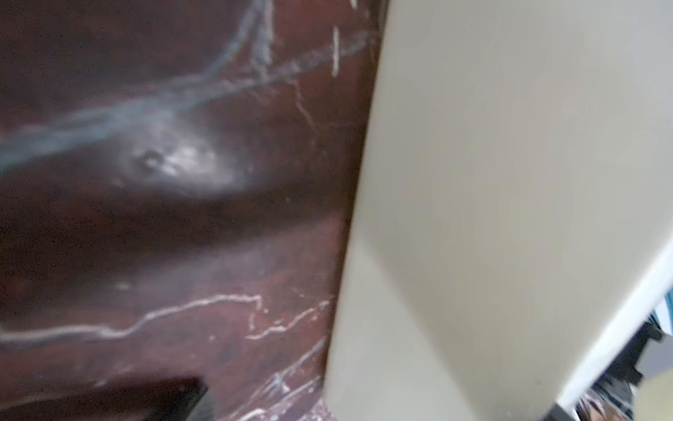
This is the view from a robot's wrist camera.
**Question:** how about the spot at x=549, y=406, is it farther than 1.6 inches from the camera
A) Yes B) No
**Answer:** A) Yes

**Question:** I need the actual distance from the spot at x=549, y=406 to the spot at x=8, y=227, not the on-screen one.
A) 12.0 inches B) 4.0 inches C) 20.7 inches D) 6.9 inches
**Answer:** B) 4.0 inches

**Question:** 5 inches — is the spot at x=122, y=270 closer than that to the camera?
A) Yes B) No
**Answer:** A) Yes

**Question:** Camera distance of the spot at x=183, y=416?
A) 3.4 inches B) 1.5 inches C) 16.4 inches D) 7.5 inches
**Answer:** A) 3.4 inches

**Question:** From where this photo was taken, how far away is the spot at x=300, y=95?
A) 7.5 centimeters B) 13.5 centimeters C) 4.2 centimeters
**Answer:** A) 7.5 centimeters

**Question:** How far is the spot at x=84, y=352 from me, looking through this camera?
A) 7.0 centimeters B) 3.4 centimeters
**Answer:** A) 7.0 centimeters

